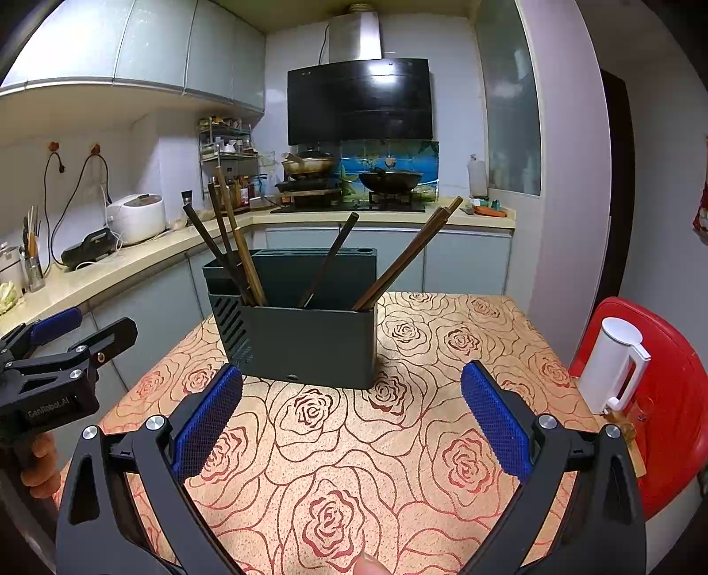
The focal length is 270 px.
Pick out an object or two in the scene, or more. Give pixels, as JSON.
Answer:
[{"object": "red stool", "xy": [668, 398]}, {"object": "white kettle", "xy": [615, 363]}]

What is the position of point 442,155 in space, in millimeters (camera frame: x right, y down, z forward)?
(531, -793, 1400)

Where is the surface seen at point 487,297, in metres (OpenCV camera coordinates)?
(0.301, 0.016, 0.551)

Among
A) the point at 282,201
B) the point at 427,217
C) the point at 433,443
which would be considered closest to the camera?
the point at 433,443

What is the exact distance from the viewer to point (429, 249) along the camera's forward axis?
1.101 metres

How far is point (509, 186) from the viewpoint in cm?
102.9

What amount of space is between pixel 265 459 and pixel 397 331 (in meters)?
0.299

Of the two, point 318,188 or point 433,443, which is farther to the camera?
point 318,188

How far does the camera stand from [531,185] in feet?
2.581

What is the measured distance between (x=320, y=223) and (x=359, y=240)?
0.188 m

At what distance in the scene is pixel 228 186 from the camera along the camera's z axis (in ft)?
4.306

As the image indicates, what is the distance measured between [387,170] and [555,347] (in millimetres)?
1065

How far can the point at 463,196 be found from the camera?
1.477 meters

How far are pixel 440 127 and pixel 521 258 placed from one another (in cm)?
94.3

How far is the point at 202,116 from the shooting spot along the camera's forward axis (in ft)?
3.720

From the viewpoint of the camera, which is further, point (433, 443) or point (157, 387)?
point (157, 387)

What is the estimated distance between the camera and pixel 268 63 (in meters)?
1.326

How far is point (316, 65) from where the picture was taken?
1.204 meters
